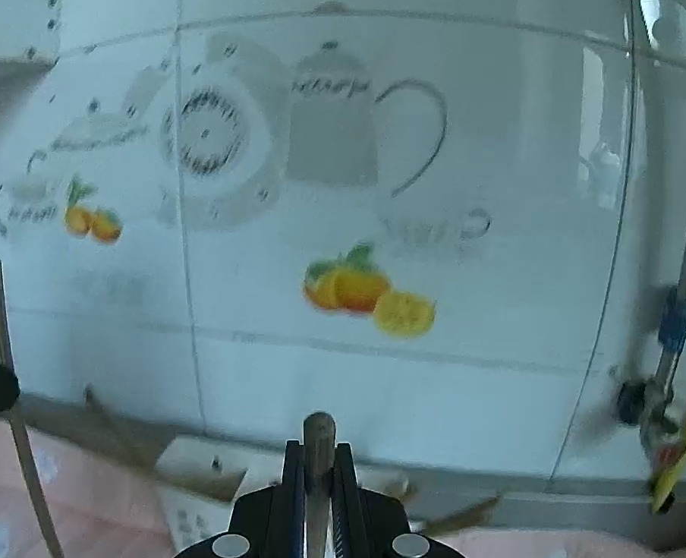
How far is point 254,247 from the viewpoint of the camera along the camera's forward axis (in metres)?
0.352

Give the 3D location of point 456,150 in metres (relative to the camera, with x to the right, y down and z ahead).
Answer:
(0.078, -0.089, 0.306)

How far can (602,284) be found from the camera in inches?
12.35

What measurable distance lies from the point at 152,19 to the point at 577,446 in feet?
1.644

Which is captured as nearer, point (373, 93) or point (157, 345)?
point (373, 93)

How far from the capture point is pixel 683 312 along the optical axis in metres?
0.269

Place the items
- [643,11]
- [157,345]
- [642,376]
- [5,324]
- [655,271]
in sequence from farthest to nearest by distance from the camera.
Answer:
[157,345], [642,376], [655,271], [643,11], [5,324]

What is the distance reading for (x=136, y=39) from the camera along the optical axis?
313 mm

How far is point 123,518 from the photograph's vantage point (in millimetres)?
407

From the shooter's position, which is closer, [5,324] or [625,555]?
[5,324]

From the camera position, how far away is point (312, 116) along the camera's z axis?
315mm

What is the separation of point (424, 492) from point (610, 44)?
15.32 inches

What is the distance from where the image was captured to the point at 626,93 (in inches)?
10.59

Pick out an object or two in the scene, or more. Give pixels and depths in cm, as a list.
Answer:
- white slotted holder [199,477]: 36.0 cm

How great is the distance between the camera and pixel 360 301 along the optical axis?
0.352 m

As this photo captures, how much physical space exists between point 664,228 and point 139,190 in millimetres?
412

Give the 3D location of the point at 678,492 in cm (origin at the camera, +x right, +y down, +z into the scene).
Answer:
(33.1, 19.0, 33.1)

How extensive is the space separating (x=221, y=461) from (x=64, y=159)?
0.994 ft
